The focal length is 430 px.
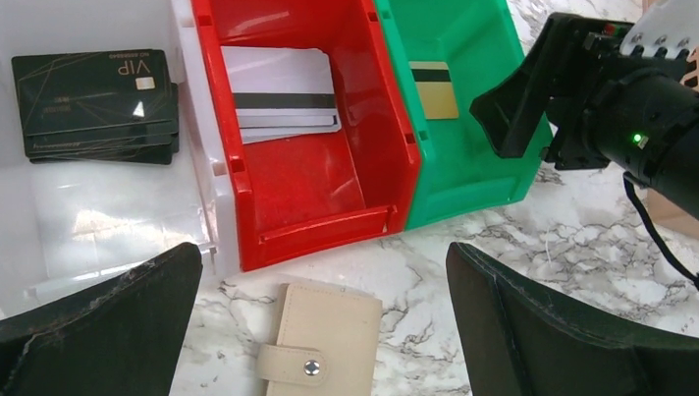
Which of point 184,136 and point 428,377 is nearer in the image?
point 184,136

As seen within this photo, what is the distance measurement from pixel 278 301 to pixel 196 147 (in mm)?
121

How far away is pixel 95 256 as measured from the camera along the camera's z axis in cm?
26.8

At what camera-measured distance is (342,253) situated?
1.074ft

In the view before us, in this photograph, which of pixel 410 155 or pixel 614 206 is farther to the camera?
pixel 614 206

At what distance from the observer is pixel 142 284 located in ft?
0.340

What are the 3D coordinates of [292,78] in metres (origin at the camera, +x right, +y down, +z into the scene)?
(-0.045, -0.093, 0.332)

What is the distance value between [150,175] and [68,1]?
4.40 inches

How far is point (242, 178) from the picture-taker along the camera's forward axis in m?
0.228

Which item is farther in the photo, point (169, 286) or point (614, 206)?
point (614, 206)

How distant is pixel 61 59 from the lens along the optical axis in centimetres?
27.1

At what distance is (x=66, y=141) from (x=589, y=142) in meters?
0.339

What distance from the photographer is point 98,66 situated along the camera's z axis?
0.911 feet

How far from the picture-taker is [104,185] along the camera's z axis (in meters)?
0.278

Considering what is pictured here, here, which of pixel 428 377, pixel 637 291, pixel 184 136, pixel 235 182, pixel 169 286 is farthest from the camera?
pixel 637 291

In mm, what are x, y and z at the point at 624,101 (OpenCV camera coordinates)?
(166, -58, 255)

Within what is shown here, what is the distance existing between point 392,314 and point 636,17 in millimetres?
504

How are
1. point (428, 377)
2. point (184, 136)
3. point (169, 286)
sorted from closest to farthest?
1. point (169, 286)
2. point (184, 136)
3. point (428, 377)

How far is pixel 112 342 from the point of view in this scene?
8.9 centimetres

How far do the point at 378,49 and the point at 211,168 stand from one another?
13.7 cm

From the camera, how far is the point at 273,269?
306 mm

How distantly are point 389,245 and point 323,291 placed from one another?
7.3cm

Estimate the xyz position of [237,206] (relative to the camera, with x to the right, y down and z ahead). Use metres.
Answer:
(-0.061, 0.005, 0.231)
